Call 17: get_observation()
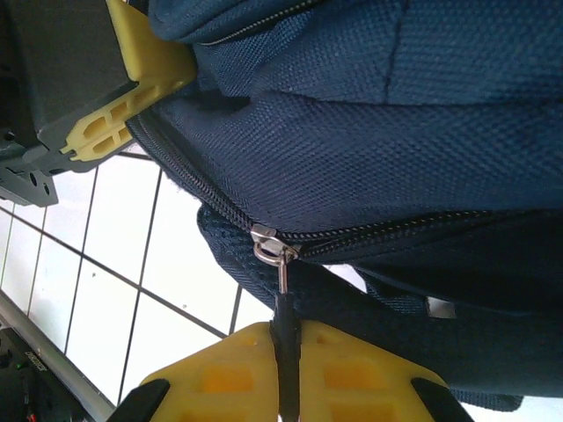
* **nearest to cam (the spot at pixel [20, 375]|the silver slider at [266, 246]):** The silver slider at [266, 246]
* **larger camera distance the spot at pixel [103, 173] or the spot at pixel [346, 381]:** The spot at pixel [103, 173]
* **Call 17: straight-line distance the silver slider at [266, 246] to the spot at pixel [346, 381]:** 4.1 cm
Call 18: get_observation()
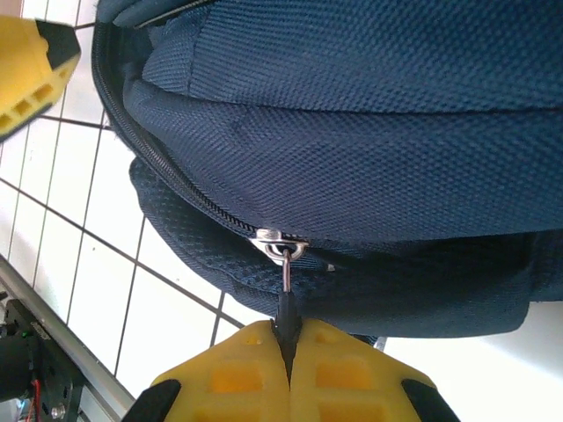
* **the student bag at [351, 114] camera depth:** 6.4 cm
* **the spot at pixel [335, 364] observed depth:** 7.0 cm
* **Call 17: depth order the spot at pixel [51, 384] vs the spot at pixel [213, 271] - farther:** The spot at pixel [51, 384]
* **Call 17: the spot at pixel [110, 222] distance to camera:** 29.9 cm
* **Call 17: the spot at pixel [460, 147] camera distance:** 6.0 cm
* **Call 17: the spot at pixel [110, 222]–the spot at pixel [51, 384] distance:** 17.2 cm
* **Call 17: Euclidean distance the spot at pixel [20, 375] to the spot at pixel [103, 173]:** 21.9 cm
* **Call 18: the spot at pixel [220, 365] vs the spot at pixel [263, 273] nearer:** The spot at pixel [220, 365]
